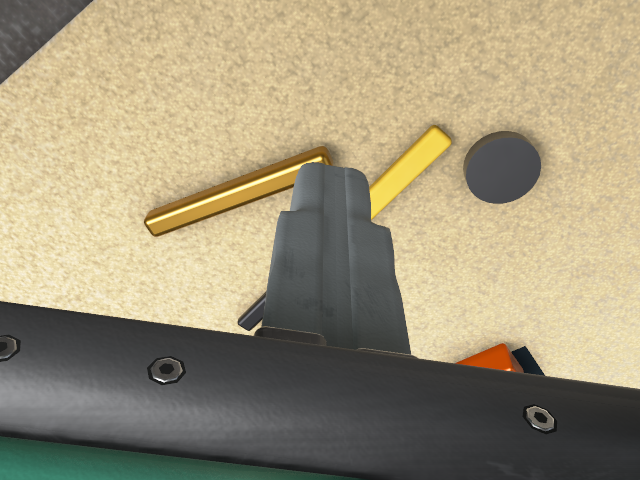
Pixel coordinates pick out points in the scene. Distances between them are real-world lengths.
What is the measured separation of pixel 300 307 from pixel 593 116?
284 millimetres

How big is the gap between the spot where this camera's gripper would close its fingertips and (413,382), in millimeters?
94

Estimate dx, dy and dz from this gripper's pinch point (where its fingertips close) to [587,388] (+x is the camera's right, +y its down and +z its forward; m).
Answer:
(0.037, 0.035, -0.082)

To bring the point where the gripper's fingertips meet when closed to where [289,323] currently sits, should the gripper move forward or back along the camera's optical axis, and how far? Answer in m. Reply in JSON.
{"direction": "back", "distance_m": 0.064}

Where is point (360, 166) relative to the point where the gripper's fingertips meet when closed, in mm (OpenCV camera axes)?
(23, -32, 181)

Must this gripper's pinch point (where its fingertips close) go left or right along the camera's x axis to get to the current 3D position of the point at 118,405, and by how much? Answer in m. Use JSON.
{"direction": "left", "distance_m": 0.026}

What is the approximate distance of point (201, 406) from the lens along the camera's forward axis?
6.7cm

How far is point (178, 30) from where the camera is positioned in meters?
0.305

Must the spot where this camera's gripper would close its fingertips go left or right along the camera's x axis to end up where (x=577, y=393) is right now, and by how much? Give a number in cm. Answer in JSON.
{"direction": "right", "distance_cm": 3.5}

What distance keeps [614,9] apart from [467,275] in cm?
18.2

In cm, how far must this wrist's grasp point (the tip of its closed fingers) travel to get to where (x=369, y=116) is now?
17.5

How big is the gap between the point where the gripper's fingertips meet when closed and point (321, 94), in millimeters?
172

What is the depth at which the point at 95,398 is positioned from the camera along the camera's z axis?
6.6cm

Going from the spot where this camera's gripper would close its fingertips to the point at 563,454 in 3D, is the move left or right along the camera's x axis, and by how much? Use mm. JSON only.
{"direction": "right", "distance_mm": 29}

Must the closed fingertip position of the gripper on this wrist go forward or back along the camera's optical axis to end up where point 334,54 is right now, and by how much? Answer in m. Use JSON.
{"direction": "forward", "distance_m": 0.144}

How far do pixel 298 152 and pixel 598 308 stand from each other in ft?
0.799

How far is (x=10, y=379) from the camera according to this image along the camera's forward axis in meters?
0.066

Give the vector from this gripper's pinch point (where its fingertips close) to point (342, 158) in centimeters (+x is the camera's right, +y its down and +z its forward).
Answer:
(1.2, -3.7, 17.8)

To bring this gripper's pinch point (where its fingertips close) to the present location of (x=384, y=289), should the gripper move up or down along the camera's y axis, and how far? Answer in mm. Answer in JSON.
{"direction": "down", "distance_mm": 24}

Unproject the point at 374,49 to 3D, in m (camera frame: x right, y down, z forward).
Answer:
(0.030, -0.105, 0.306)
